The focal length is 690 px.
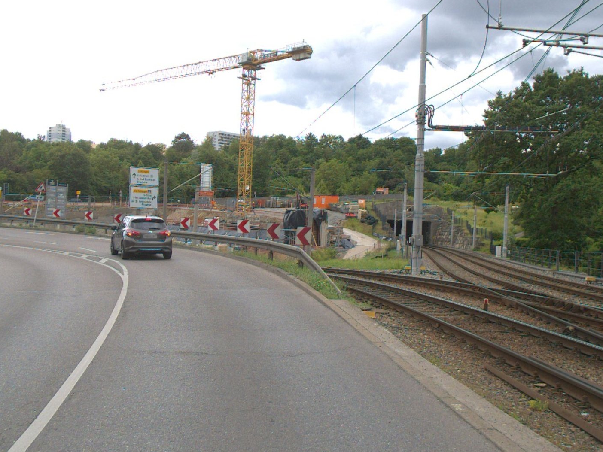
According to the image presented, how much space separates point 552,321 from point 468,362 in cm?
558

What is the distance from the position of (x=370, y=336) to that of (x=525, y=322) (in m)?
5.60

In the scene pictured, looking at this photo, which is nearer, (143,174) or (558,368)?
(558,368)

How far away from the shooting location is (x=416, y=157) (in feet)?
110

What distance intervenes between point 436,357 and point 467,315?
6.29m

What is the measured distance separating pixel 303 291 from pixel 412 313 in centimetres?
281

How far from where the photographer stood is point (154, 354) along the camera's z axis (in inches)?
331

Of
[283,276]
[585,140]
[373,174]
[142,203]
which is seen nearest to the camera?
[283,276]

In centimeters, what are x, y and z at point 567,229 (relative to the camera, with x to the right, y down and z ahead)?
(3025, 35, 8008)

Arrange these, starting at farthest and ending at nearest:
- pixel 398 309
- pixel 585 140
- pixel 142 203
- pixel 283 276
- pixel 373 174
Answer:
pixel 585 140, pixel 142 203, pixel 373 174, pixel 283 276, pixel 398 309

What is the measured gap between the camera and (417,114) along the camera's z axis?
33.8 meters

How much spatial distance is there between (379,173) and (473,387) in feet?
85.0

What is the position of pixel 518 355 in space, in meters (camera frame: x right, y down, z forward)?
(3.05, 1.74, 9.93)

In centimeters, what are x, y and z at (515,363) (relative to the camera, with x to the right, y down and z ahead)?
(271, 166, 896)

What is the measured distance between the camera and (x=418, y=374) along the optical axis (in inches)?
293

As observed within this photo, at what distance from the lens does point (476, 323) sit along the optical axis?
45.8 ft

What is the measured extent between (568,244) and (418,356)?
244ft

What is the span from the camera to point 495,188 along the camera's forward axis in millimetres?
74804

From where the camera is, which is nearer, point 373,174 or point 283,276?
point 283,276

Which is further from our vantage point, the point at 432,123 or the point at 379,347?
the point at 432,123

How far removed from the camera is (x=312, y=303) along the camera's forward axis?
13.9 meters

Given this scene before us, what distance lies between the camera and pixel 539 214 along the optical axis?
2945 inches

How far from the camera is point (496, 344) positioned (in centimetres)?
1085
